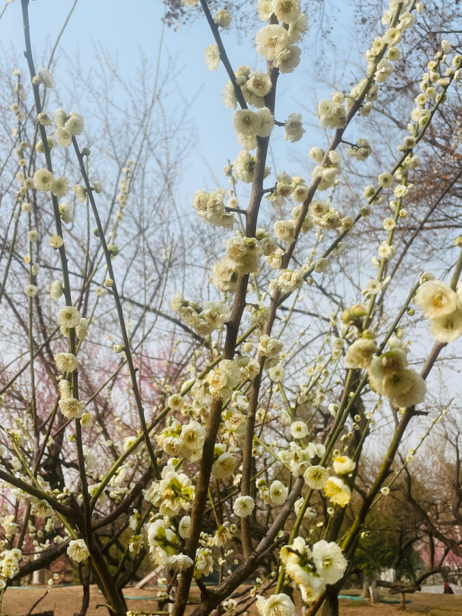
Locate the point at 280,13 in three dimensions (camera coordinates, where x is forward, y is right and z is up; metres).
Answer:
(1.00, 0.08, 0.48)

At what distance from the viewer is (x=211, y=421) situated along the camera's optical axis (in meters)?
0.88

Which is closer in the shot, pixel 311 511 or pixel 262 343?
pixel 262 343

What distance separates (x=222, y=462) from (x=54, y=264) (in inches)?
278

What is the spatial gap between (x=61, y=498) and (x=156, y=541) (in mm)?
1649

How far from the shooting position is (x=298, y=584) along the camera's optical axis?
783mm

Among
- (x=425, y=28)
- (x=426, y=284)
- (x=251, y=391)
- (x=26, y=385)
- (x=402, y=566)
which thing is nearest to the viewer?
(x=426, y=284)

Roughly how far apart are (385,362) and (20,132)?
2.20 meters

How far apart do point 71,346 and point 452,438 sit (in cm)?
1165

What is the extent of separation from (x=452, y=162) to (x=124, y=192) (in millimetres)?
4829

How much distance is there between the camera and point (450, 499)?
14185 millimetres

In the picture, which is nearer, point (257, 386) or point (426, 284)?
point (426, 284)

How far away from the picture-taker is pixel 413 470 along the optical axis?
15.1 meters

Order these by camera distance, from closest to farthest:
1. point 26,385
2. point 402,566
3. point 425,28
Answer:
point 425,28, point 26,385, point 402,566

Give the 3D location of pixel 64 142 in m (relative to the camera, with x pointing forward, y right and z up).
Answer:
(1.33, -0.36, 0.36)

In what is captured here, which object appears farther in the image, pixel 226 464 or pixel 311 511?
pixel 311 511

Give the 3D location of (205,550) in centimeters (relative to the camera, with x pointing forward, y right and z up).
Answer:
(134, -5, -51)

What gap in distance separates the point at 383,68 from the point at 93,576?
2972 mm

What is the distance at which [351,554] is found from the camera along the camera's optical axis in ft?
3.84

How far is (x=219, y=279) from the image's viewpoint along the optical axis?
3.48ft

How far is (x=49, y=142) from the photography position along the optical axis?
4.77 ft

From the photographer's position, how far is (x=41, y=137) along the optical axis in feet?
4.25

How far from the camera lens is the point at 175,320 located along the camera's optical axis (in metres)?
6.14
